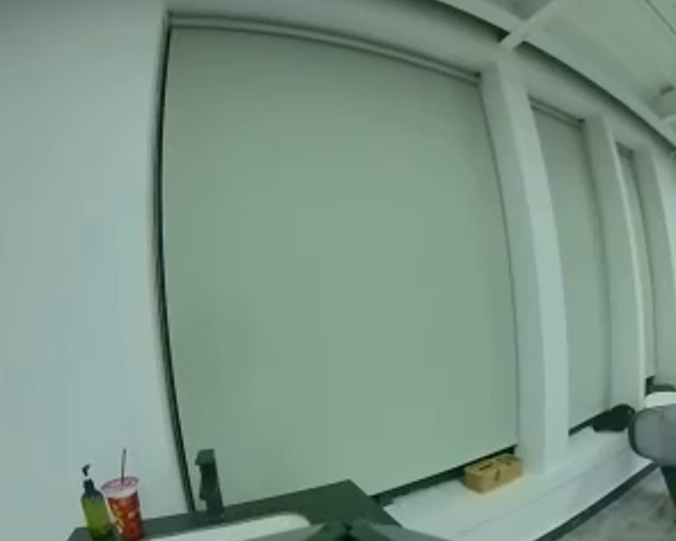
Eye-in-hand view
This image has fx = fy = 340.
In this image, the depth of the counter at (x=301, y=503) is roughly 76.3cm.
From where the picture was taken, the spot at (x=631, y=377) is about 174.5cm away.
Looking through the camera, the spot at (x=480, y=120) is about 170.6cm away.
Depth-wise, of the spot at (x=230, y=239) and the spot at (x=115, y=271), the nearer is the spot at (x=115, y=271).
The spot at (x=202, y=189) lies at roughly 113.4cm from the camera.
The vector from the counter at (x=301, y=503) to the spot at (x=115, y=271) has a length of 81.8cm.
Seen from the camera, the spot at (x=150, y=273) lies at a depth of 92.0cm.
